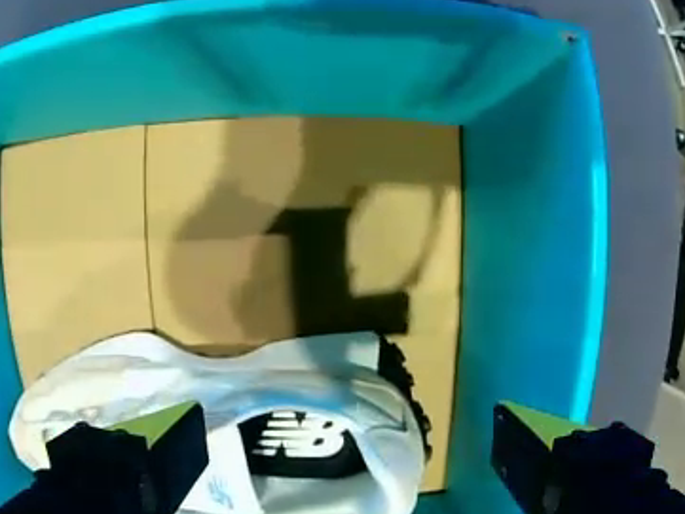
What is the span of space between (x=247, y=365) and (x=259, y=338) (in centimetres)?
2.4

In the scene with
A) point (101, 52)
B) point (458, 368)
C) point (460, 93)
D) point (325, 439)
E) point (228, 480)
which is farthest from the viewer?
point (458, 368)

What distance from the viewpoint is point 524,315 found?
17.9 centimetres

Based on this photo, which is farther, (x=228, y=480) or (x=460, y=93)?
(x=460, y=93)

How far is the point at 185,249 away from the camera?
0.250m

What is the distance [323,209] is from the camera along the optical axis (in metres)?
0.254

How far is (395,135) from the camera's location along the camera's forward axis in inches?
9.93

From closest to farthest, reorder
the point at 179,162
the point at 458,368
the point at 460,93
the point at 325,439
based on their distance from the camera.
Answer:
the point at 460,93 → the point at 325,439 → the point at 179,162 → the point at 458,368

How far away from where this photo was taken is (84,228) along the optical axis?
0.242 meters

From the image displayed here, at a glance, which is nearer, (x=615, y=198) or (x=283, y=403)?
(x=283, y=403)

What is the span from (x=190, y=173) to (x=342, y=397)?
6.64 inches

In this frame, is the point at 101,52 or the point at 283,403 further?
the point at 283,403

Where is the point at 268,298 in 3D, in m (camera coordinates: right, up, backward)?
(-0.048, -0.027, -0.256)

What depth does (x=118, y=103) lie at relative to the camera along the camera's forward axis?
188mm

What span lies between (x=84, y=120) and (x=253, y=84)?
12.3 cm

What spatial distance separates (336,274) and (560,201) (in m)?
0.149

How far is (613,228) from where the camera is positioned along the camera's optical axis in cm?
27.5

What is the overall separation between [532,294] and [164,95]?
0.698 feet

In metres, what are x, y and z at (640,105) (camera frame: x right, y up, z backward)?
(0.263, 0.135, -0.265)

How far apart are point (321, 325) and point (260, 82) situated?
15.4cm

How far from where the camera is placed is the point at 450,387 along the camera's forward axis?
0.272 metres

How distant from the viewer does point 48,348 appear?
0.247 meters

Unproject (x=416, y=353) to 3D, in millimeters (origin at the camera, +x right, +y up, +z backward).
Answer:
(51, -66, -267)
